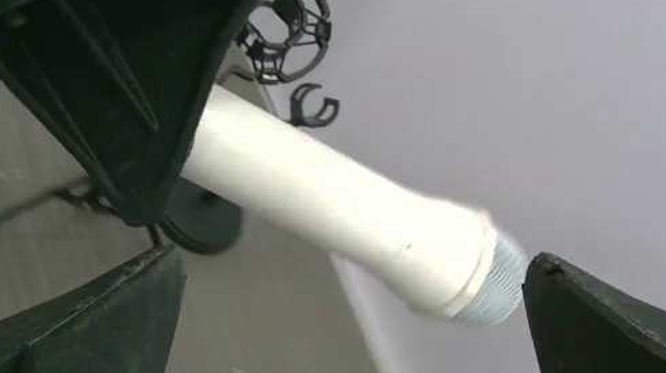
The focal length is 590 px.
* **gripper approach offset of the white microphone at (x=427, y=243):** 4cm
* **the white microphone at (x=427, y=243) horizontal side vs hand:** right
